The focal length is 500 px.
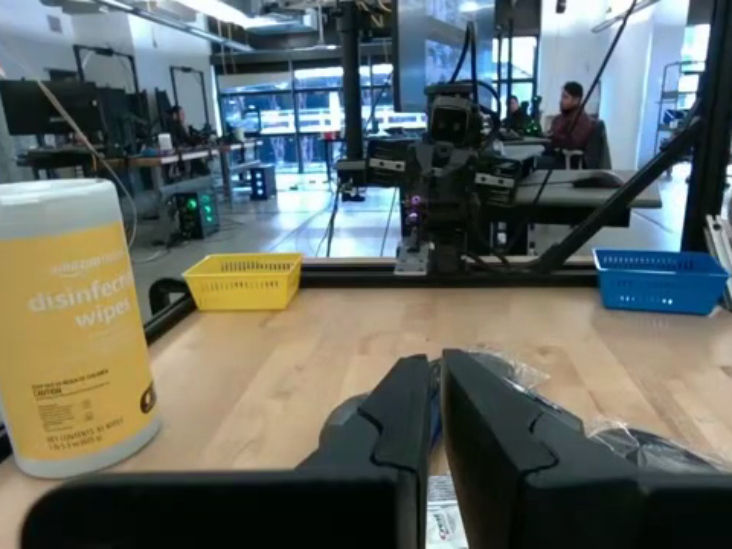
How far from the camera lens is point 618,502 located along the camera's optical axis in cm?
3.9

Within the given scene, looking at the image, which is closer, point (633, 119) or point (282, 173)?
point (633, 119)

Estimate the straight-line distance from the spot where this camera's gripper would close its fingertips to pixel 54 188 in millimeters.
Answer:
348

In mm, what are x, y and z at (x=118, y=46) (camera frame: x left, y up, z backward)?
(2521, 2323, -5110)

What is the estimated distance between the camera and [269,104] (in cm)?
507.1

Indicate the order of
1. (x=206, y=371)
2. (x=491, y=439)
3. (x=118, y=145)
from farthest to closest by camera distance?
(x=118, y=145), (x=206, y=371), (x=491, y=439)

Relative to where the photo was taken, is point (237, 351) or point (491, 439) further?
point (237, 351)

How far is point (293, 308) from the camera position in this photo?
70.0 cm

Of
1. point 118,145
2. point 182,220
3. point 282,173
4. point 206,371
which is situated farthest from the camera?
point 282,173

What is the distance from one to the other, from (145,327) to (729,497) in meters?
0.67

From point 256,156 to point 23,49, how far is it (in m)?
2.38

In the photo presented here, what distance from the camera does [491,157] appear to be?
57.4 cm

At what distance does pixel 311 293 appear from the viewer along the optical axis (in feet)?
2.50

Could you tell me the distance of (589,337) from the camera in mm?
562

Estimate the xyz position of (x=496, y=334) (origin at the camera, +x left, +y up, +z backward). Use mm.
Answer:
(-156, -72, -585)

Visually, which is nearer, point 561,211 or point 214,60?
point 561,211

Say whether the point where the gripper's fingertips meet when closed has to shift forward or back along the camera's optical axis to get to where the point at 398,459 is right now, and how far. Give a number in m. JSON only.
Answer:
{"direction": "back", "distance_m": 0.048}

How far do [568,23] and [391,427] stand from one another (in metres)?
5.15

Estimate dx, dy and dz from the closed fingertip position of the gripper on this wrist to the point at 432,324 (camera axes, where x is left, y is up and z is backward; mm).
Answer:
(-71, -43, -517)

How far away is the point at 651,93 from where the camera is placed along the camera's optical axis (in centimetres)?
444.1

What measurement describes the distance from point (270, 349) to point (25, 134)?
451.2 cm

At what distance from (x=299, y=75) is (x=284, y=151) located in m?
0.76

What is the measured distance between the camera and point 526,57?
4.46m

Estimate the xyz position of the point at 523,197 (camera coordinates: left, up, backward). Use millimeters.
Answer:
(-367, 179, -1135)

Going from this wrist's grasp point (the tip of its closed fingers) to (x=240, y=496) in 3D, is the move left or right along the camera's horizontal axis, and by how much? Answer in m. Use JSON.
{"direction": "left", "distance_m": 0.023}

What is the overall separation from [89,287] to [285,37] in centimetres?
524.0

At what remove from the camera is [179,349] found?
1.944 feet
